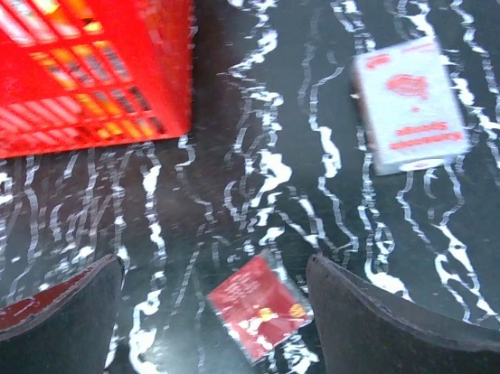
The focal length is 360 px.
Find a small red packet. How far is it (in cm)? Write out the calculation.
Pixel: (261, 309)
Edges: (235, 273), (284, 338)
Span in the image = sqrt((284 - 235)^2 + (338 - 273)^2) = 81 px
Physical span: about 7.0 cm
Depth = focal length * physical span / span in the image = 360 * 7.0 / 81 = 31.1 cm
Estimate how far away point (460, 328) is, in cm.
7.5
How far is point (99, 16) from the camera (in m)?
0.19
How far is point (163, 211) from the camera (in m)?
0.35
